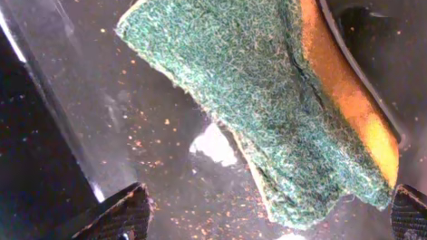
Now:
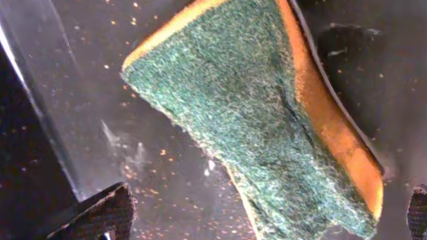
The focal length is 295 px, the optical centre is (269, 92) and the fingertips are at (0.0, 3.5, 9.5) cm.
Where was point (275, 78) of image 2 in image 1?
[282, 32]
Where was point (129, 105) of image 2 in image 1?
[129, 73]
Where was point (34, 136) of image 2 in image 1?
[34, 105]
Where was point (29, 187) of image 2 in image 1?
[32, 157]
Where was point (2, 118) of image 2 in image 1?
out of view
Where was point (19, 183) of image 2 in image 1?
[21, 153]
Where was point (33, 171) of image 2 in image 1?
[35, 142]
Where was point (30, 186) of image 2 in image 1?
[33, 156]
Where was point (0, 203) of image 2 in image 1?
[3, 175]
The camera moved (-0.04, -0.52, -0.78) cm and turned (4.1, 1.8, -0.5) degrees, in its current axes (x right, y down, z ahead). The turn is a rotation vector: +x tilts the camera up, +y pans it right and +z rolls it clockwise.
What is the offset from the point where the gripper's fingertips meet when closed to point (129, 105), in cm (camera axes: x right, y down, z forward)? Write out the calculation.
In image 1: (129, 73)
Lens distortion: small
With the camera's turn undone = (129, 73) rotated by (-4.1, -1.8, 0.5) degrees = (118, 93)
Shift in y = 93 - 105 = -12 px
Pixels from centre = 93 - 92 = 1 px
Depth = (focal length × move down - pixels from centre × move ahead) / shift = (295 × (-0.52) - 1 × (-0.78)) / (-12) = (-153.4 - (-0.78)) / (-12) = -152.62 / (-12) = 12.7 cm
Right of the camera = (x - centre x) × depth / focal length = (129 - 269) × 12.7 / 295 = -6.0 cm
Down from the camera = (y - centre y) × depth / focal length = (105 - 92) × 12.7 / 295 = 0.6 cm
Offset = (right, down, depth) - fingertips = (-6.0, 0.6, 12.7) - (0.0, 3.5, 9.5) = (-6.0, -2.9, 3.2) cm
Would closing now pinch that exact spot? no
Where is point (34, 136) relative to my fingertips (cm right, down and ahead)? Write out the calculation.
In image 1: (34, 105)
Lens distortion: small
With the camera's turn undone = (34, 105) rotated by (-4.1, -1.8, 0.5) degrees = (17, 125)
Shift in x = 17 - 34 = -17 px
Pixels from centre = 17 - 269 = -252 px
Depth = (focal length × move right - pixels from centre × move ahead) / shift = (295 × (-0.04) - (-252) × (-0.78)) / (-17) = (-11.8 - 196.56) / (-17) = -208.36 / (-17) = 12.3 cm
Right of the camera = (x - centre x) × depth / focal length = (34 - 269) × 12.3 / 295 = -9.8 cm
Down from the camera = (y - centre y) × depth / focal length = (136 - 92) × 12.3 / 295 = 1.8 cm
Offset = (right, down, depth) - fingertips = (-9.8, 1.8, 12.3) - (0.0, 3.5, 9.5) = (-9.8, -1.7, 2.8) cm
Would closing now pinch that exact spot? no
